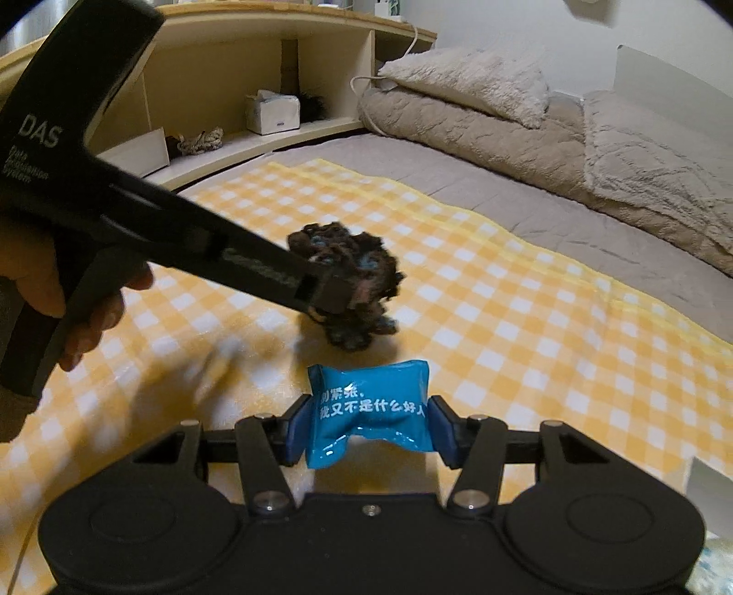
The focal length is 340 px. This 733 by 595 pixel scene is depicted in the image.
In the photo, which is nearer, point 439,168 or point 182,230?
point 182,230

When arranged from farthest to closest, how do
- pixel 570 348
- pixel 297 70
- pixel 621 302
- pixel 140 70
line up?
pixel 297 70 > pixel 140 70 > pixel 621 302 > pixel 570 348

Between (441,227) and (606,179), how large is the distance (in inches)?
15.12

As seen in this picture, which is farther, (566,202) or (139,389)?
(566,202)

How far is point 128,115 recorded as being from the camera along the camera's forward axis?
16.42 inches

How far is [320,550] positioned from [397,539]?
0.50 inches

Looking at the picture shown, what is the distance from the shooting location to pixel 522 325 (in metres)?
0.28

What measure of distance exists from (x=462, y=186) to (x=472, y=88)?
0.934 feet

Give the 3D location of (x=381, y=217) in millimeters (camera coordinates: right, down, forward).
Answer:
(8, -120, 398)

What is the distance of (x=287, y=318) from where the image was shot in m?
0.27

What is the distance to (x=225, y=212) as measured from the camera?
0.39 meters

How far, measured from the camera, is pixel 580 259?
36.9cm

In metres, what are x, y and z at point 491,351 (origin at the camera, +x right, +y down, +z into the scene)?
(0.091, 0.026, 0.257)

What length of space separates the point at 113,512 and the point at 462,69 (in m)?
0.81

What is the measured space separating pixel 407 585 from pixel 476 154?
27.20 inches

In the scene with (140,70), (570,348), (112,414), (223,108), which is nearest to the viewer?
(112,414)

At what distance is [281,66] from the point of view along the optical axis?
27.99 inches

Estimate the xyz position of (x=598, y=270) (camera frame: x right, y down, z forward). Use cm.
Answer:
(27.5, -5.9, 35.3)

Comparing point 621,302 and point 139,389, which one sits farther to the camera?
point 621,302

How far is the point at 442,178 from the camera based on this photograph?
525 mm

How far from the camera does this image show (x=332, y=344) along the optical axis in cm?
23.9

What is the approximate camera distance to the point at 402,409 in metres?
0.13

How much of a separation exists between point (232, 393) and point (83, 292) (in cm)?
13.3
